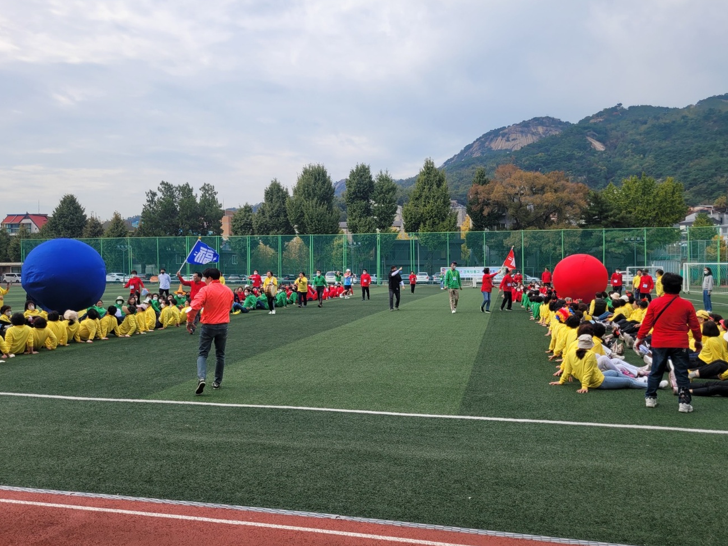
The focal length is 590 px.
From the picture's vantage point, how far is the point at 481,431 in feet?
21.7

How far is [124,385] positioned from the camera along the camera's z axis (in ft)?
30.1

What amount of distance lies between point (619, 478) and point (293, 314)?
16951mm

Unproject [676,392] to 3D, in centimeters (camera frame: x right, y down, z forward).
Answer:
(431, 165, 820)

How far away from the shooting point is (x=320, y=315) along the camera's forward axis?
2096cm

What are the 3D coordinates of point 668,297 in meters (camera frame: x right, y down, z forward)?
(3.81, 0.30, 7.43)

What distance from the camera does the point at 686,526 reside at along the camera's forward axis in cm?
424

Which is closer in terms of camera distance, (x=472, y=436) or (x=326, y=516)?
(x=326, y=516)

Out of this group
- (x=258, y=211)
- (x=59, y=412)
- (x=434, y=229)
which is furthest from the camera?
(x=258, y=211)

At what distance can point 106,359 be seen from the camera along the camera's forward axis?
11.7 metres

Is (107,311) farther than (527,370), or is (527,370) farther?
(107,311)

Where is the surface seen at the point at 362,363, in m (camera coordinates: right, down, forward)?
(-0.02, 1.69, 10.99)

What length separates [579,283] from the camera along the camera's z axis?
18728mm

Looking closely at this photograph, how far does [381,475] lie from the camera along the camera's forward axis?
527 cm

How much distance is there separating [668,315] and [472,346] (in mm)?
5914

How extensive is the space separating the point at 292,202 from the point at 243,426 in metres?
56.3

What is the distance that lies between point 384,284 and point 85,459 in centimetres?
3632

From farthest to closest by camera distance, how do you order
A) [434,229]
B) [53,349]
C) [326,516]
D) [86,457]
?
[434,229], [53,349], [86,457], [326,516]

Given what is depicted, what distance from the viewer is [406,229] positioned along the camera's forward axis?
58865mm

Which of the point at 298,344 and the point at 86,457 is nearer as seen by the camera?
the point at 86,457

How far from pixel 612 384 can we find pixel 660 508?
175 inches

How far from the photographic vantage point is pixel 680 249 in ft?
119

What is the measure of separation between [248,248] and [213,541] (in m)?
39.6
